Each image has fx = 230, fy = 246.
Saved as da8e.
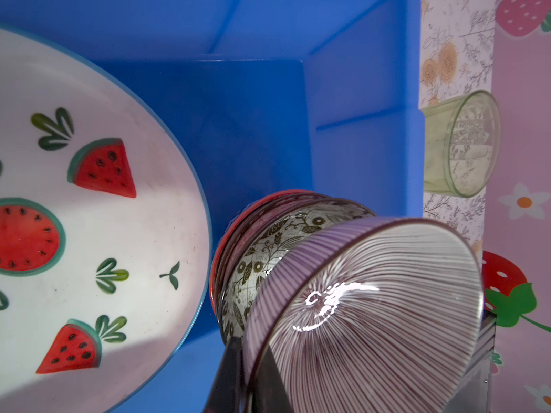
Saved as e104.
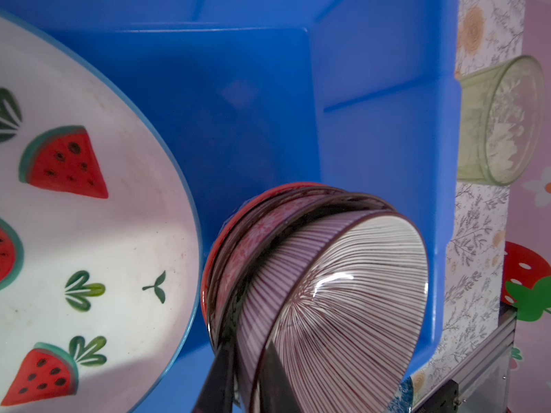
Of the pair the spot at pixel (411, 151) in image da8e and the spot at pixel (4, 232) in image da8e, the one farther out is the spot at pixel (411, 151) in image da8e.
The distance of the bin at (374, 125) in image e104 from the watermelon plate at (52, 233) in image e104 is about 19.5 cm.
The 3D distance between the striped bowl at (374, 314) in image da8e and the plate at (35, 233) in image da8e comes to 19.5 cm.
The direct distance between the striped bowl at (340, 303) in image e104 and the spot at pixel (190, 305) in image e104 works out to 8.9 cm.
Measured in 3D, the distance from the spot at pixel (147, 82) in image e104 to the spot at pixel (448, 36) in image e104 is 16.5 cm.
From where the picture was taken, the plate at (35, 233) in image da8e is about 11.2 cm away.
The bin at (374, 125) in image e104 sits 16.5 cm from the camera.
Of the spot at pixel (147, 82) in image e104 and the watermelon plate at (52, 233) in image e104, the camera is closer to the watermelon plate at (52, 233) in image e104.
